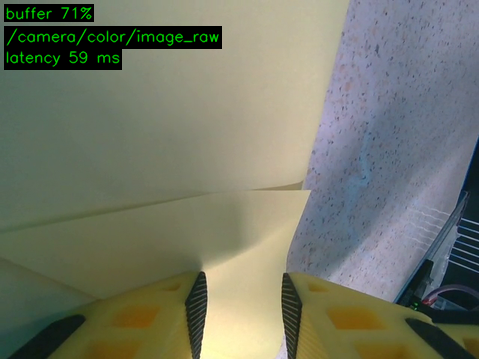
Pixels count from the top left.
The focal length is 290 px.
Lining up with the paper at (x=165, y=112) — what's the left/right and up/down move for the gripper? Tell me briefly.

0.7 inches to the left and 2.2 inches up.

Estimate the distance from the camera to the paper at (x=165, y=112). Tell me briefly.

I'd say 2.7 inches.

